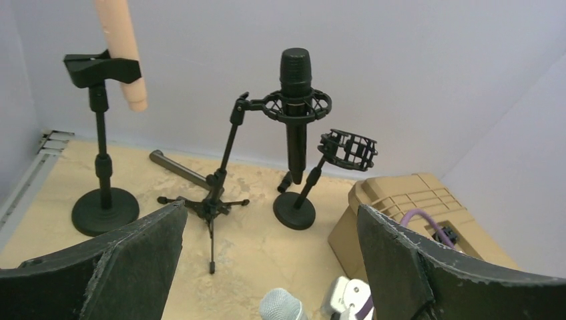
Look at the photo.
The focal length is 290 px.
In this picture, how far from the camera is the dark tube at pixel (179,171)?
The camera is separated from the dark tube at pixel (179,171) by 66.7 cm.

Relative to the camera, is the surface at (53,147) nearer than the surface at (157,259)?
no

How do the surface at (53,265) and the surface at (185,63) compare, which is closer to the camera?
Weighing the surface at (53,265) against the surface at (185,63) for camera distance, the nearer is the surface at (53,265).

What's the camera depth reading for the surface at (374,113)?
From the viewpoint of this photo, the surface at (374,113) is 77.4 cm away.

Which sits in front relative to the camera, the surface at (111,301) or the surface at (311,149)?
Between the surface at (111,301) and the surface at (311,149), the lens is nearest to the surface at (111,301).

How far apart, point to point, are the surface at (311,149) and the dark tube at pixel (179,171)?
Taking depth into account, the surface at (311,149) and the dark tube at pixel (179,171) are 37.1 cm apart.

